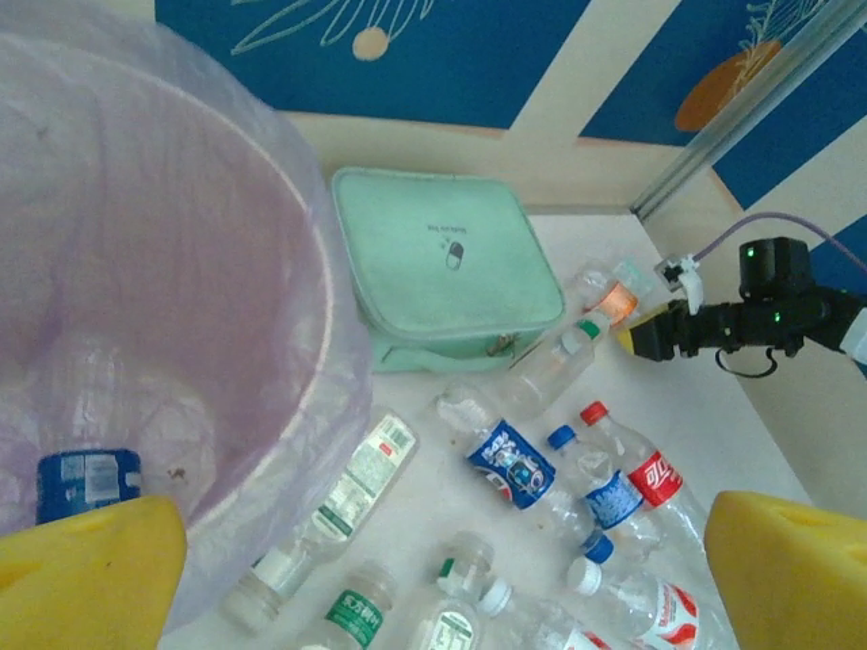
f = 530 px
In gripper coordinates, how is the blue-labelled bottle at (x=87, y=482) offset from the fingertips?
25.2 centimetres left, 19.4 centimetres down, 22.0 centimetres forward
